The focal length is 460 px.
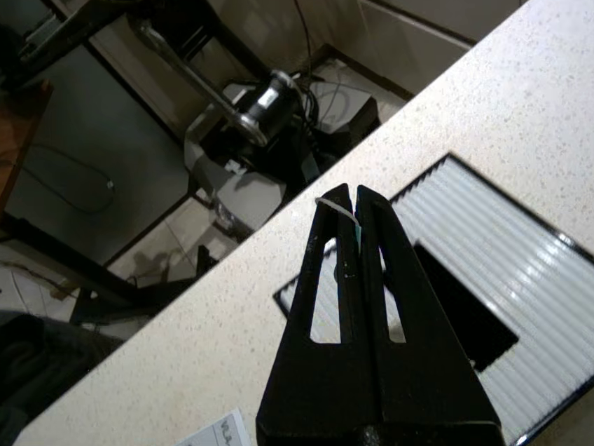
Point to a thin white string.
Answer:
[336,207]

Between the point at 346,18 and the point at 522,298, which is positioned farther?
the point at 346,18

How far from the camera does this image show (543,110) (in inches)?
16.63

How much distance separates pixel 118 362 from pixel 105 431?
6.8 cm

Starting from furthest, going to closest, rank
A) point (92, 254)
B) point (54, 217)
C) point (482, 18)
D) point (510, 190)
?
point (92, 254) → point (54, 217) → point (482, 18) → point (510, 190)

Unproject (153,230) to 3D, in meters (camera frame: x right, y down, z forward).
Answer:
(-0.572, 0.030, 1.847)

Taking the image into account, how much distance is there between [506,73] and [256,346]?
37.0cm

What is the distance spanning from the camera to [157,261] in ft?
5.758

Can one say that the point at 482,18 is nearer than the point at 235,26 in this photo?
Yes

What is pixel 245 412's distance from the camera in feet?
1.277

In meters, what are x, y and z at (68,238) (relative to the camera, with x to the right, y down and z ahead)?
(-0.838, 0.058, 1.710)

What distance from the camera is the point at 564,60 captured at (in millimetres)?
441

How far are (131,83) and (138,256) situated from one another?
661 mm

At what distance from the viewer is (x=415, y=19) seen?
3.881 ft

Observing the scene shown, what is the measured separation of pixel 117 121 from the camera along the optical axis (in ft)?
5.118

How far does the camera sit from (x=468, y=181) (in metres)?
0.248

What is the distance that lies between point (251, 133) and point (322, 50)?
2.620 ft

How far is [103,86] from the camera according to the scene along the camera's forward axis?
1.469 metres
